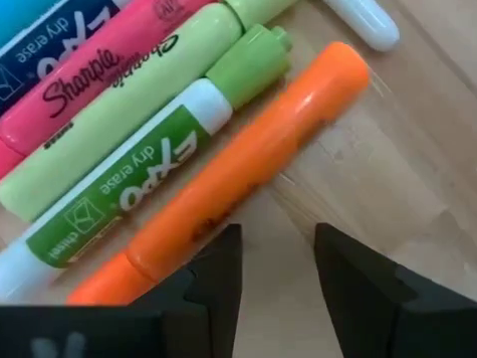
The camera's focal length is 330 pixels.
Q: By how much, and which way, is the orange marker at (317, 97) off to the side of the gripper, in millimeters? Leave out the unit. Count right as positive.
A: 10
